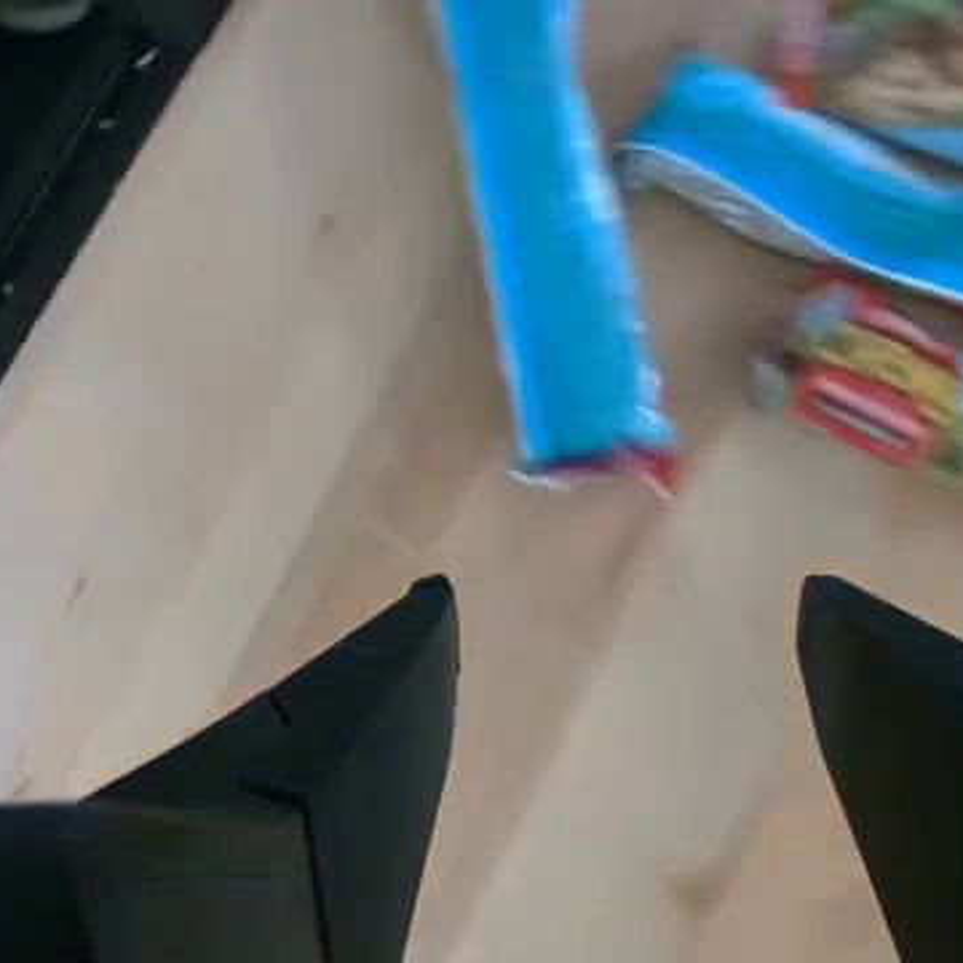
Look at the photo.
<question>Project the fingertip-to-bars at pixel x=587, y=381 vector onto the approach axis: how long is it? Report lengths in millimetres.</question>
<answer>77</answer>
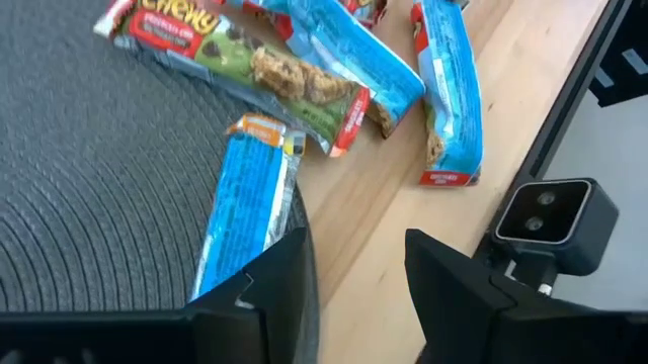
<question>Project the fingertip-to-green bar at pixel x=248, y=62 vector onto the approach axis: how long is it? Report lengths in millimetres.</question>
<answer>59</answer>
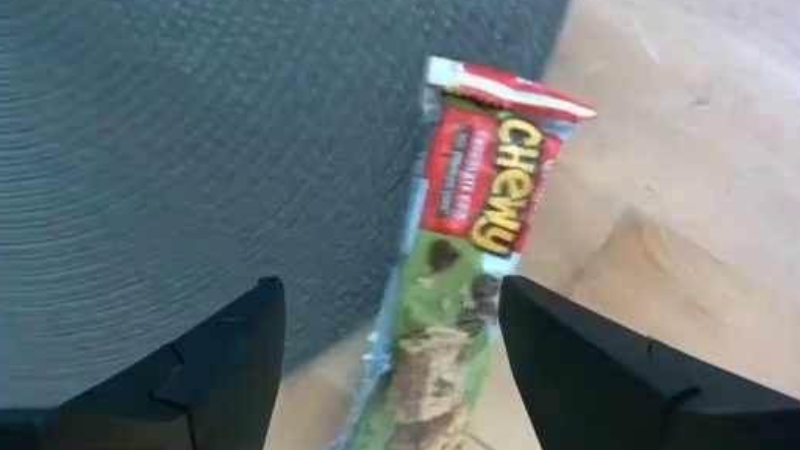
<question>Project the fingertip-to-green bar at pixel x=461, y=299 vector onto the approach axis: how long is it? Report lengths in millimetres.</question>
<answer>16</answer>
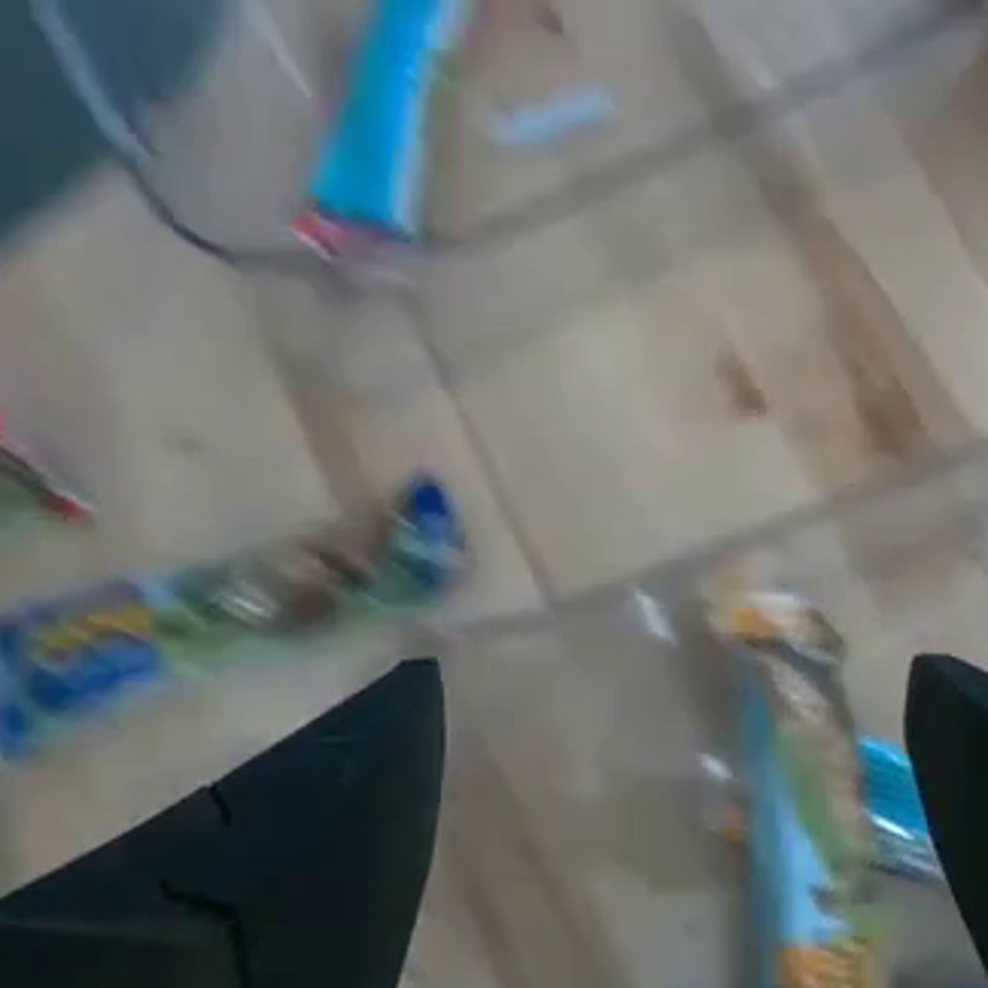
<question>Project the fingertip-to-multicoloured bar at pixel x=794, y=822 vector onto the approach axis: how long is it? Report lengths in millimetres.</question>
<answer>110</answer>
